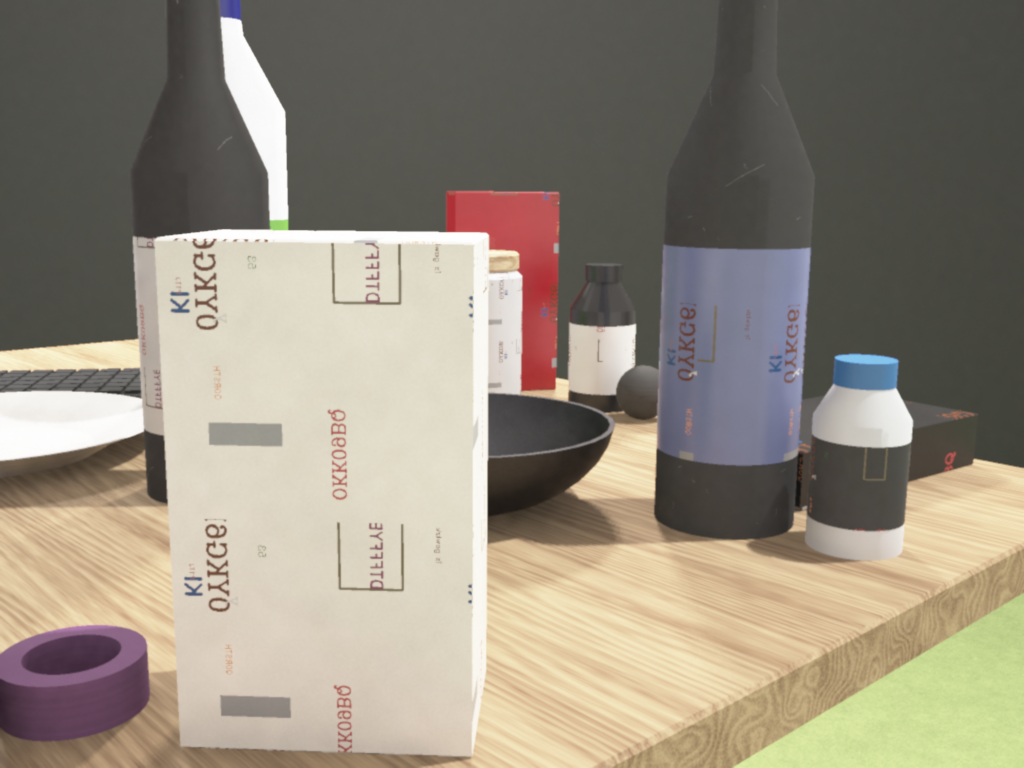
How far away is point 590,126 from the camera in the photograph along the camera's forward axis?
318.2 centimetres

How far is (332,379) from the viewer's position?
1.023ft

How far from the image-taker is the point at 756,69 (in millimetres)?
523

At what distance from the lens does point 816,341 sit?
3.529 metres

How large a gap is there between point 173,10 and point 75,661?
1.177 ft

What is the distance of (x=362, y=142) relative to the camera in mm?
3006

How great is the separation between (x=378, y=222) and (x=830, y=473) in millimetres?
2651

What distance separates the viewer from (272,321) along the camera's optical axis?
1.016 ft

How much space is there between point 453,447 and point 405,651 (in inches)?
2.66

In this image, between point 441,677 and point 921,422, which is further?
point 921,422

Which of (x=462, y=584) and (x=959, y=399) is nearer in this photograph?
(x=462, y=584)

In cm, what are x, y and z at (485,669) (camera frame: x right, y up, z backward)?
(-1.0, -10.6, -38.9)

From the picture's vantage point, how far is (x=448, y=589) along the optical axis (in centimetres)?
32.2

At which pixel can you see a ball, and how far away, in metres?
[639, 392], 0.807 metres

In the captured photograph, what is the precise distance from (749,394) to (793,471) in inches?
2.23

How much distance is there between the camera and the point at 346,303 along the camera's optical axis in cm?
30.8

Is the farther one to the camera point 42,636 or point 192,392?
point 42,636

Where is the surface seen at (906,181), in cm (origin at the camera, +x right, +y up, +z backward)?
(132.4, 68.0, -351.4)
